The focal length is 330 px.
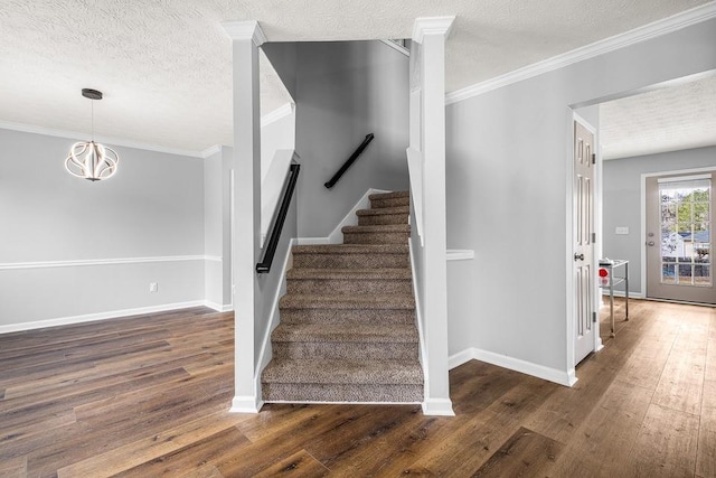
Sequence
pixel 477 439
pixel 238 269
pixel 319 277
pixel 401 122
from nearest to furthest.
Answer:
pixel 477 439 → pixel 238 269 → pixel 319 277 → pixel 401 122

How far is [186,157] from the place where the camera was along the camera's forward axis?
514 centimetres

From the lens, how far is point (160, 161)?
489 cm

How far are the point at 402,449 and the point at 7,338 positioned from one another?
4.40m

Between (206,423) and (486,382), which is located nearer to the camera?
(206,423)

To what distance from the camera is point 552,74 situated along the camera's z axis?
98.9 inches

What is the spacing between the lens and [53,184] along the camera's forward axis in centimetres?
408

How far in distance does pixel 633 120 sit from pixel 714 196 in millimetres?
2404

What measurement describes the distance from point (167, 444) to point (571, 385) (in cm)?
262

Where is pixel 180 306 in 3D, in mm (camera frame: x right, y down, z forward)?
(-2687, 1017, 5066)

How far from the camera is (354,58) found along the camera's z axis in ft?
13.1

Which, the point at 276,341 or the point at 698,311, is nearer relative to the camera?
the point at 276,341

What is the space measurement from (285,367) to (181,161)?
4.16 metres

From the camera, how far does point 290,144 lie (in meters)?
3.34

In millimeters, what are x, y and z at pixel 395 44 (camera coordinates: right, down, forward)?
(501, -2604, 4473)

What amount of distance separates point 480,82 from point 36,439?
12.6 ft

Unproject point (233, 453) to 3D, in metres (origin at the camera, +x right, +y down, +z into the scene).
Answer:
(-0.63, 1.08, 1.68)

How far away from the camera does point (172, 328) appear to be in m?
3.97

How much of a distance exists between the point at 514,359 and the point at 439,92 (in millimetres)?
2145

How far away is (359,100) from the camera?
4.00 meters

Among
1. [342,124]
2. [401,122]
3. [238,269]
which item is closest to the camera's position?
[238,269]

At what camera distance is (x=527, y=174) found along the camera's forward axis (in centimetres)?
267

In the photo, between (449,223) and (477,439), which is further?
(449,223)
